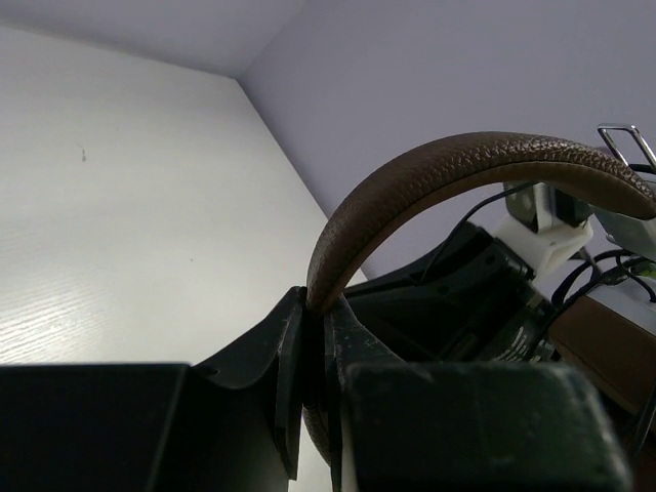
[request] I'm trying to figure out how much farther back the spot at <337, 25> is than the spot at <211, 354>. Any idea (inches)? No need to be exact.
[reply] Approximately 12 inches
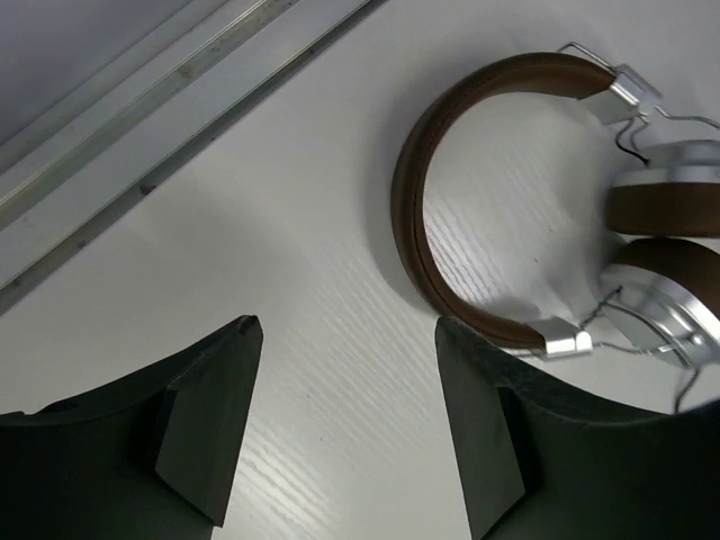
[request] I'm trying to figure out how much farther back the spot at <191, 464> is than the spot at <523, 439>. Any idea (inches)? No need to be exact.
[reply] Approximately 1 inch
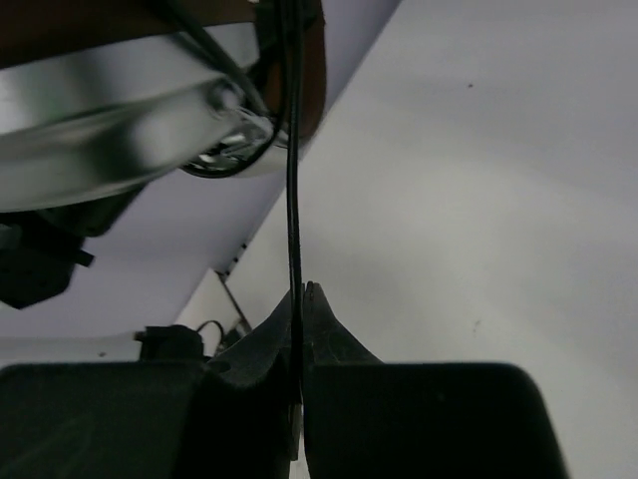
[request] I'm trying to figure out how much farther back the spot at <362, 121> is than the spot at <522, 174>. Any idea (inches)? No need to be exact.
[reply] Approximately 9 inches
